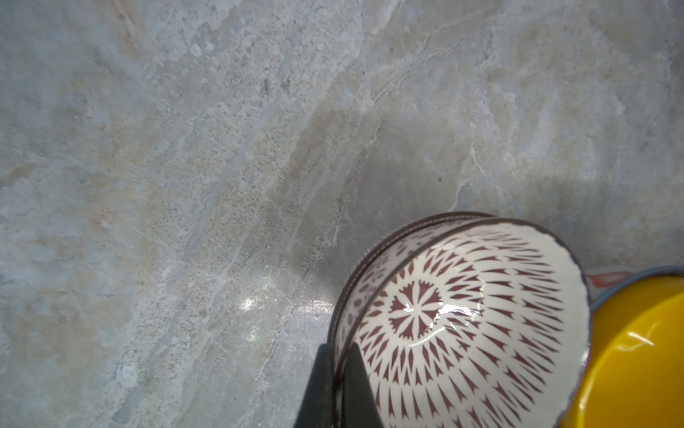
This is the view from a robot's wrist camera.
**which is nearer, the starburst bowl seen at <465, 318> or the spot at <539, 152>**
Of the starburst bowl seen at <465, 318> and the spot at <539, 152>, nearest the camera position is the starburst bowl seen at <465, 318>.

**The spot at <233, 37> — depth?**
The spot at <233, 37> lies at roughly 13.5 cm from the camera.

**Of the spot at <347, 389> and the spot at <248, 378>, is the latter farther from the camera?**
Yes.

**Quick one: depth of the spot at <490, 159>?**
In camera coordinates, the spot at <490, 159> has a depth of 16.1 cm.

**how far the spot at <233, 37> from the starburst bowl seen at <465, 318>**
The estimated distance from the starburst bowl seen at <465, 318> to the spot at <233, 37> is 20.0 cm.

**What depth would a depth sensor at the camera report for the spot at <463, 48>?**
The spot at <463, 48> is at a depth of 15.0 cm.

